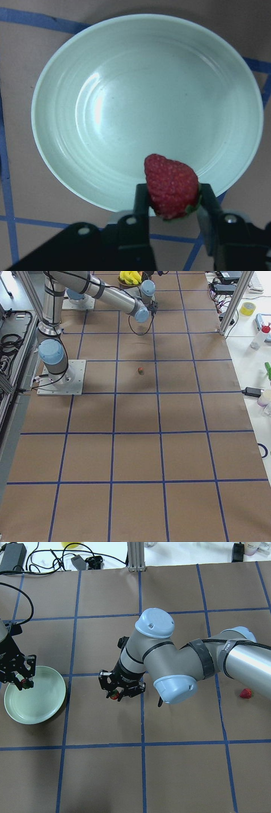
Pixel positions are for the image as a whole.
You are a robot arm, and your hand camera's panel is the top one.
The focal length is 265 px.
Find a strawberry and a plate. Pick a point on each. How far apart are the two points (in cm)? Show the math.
Strawberry: pixel (171, 182), depth ≈ 14.9 cm
Plate: pixel (71, 72), depth ≈ 21.1 cm
Difference in the image plane ≈ 10.7 cm
Depth difference = 21.1 - 14.9 = 6.2 cm
Total distance = sqrt(difference in the image plane^2 + depth difference^2) = sqrt(10.7^2 + 6.2^2) = 12.4 cm
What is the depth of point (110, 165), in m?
0.267
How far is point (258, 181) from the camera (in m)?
0.291
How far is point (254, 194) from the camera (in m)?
0.302
